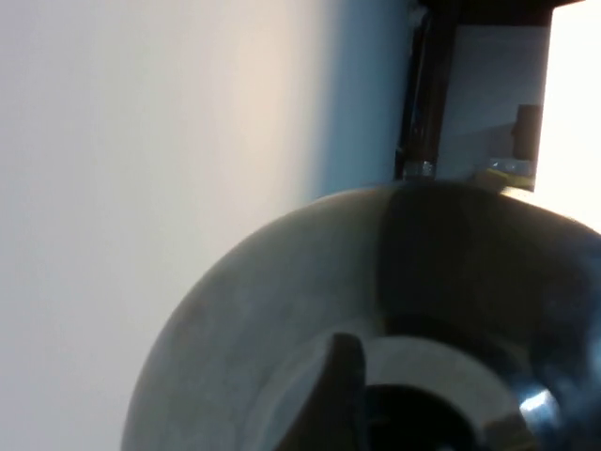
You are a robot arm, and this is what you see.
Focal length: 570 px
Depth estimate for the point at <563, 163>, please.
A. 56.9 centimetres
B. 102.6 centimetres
B
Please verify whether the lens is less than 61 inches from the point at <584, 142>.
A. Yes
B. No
A
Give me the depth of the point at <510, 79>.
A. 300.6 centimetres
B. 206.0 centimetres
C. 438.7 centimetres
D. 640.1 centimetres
B
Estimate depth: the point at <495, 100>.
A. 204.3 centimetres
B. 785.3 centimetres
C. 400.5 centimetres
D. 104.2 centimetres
A
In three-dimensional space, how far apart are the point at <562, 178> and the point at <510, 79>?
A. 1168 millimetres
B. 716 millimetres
A
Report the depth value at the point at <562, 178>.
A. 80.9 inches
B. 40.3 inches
B
